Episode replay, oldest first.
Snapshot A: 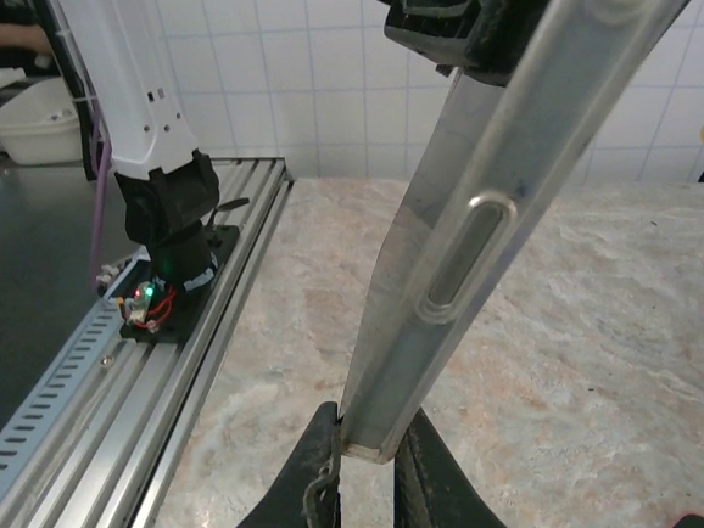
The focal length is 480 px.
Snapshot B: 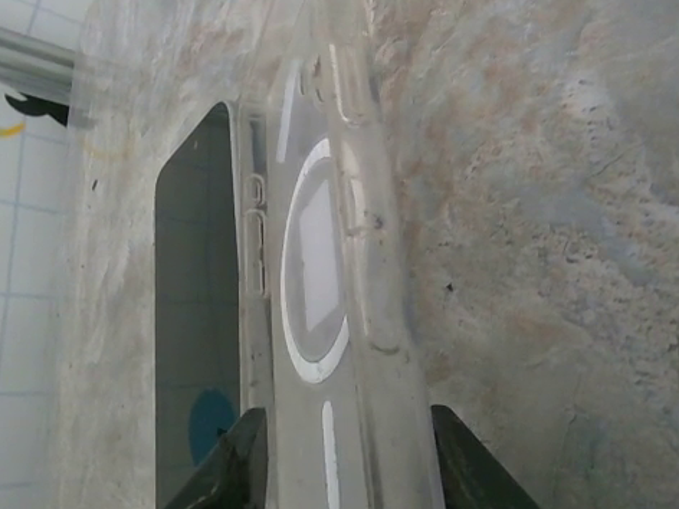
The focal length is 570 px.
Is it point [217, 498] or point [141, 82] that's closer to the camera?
point [217, 498]

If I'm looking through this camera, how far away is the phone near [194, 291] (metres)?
0.190 m

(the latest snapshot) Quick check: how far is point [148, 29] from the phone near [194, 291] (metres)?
0.212 m

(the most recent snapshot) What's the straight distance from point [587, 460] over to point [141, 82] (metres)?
0.310 m

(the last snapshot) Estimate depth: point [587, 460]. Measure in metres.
0.087 m

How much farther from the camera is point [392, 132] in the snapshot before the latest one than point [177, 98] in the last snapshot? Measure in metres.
0.481 m

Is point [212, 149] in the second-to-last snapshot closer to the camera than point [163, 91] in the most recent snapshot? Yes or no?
no

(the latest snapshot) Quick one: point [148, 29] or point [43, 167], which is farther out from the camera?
point [43, 167]

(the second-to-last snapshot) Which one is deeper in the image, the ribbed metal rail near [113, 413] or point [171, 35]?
point [171, 35]

